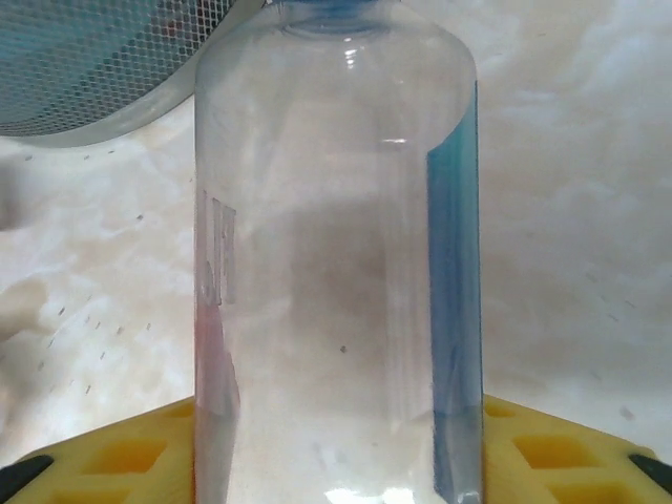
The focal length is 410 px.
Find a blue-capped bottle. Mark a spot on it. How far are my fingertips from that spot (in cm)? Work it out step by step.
Where the fingertips would meet: at (339, 412), depth ≈ 9.3 cm
Blue-capped bottle: at (339, 391), depth ≈ 15.5 cm
Ahead = object depth - fingertip depth = 15.5 - 9.3 = 6.2 cm
Right of the fingertips ≈ 0.1 cm
Down from the fingertips ≈ 1.5 cm
Total distance = √(ahead² + right² + down²) = √(6.2² + 0.1² + 1.5²) = 6.4 cm
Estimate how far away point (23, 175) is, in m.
0.200
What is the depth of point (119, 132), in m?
0.189
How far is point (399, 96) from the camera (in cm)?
16.4
